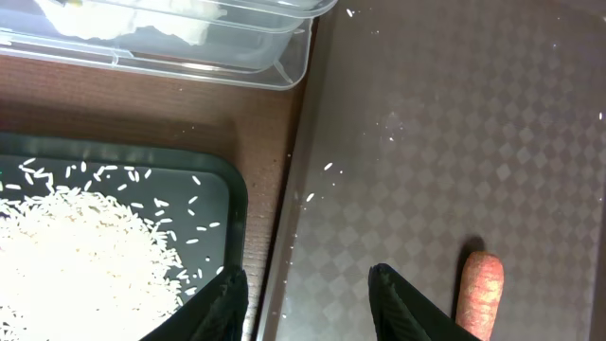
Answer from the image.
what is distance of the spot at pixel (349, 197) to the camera About 0.220 meters
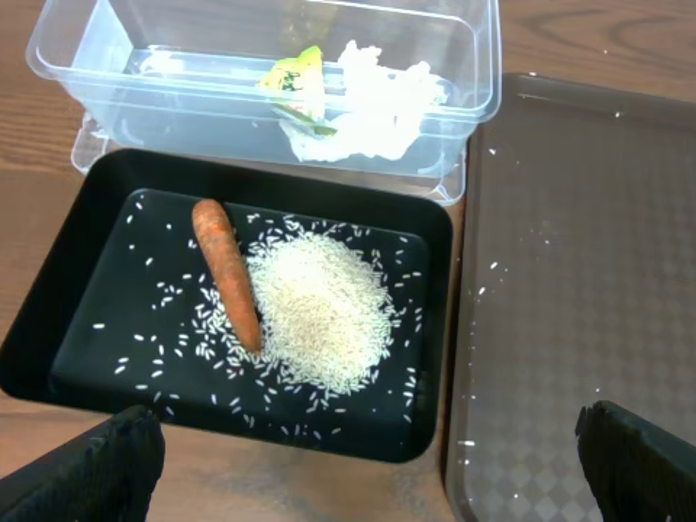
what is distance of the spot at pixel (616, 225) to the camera About 0.393 meters
